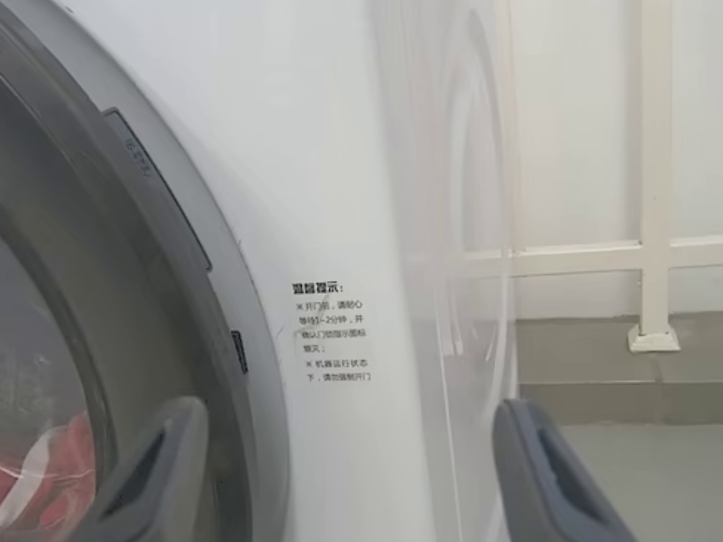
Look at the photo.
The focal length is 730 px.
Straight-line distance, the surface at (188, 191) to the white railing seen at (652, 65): 824 millimetres.
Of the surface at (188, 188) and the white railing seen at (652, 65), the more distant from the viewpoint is the white railing seen at (652, 65).
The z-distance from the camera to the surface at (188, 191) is 276 millimetres.
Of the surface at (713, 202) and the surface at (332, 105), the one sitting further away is the surface at (713, 202).
